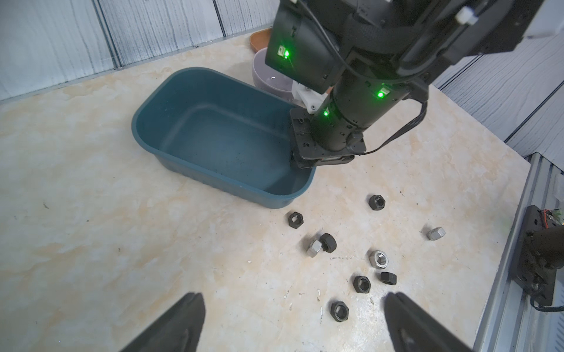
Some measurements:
**Question:** I'm trying to figure out if the point at 93,16 or the point at 244,272 is closer to the camera. Which? Return JSON.
**Answer:** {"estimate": "point at 244,272"}

**Question:** Which one is deeper in the image, the storage box at pixel 214,130 or the point at 404,90? Return JSON.
**Answer:** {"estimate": "storage box at pixel 214,130"}

**Question:** Which of the point at 280,216 and the point at 214,108 is at the greater distance from the camera? Return JSON.
**Answer:** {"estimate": "point at 214,108"}

**Question:** Checking: how far is the point at 509,289 from my camera right now (cm)? A rough figure will do. Return JSON.
**Answer:** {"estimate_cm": 33}

**Question:** Where along the depth axis is the point at 115,15, counting from the camera (cm)? A rough figure will do. Return JSON.
**Answer:** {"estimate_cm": 33}

**Question:** Length of the straight line joining the point at 280,216 and the storage box at pixel 214,130 (cm)? A rough figure will do. Return JSON.
**Answer:** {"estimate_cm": 18}

